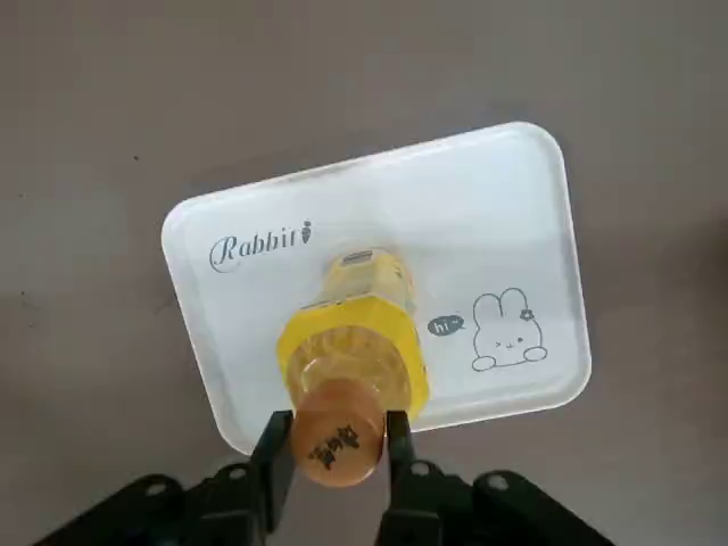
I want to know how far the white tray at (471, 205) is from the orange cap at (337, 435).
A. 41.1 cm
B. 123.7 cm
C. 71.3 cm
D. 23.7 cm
D.
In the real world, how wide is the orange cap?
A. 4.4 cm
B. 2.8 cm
B.
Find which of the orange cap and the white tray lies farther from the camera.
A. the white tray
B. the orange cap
A.
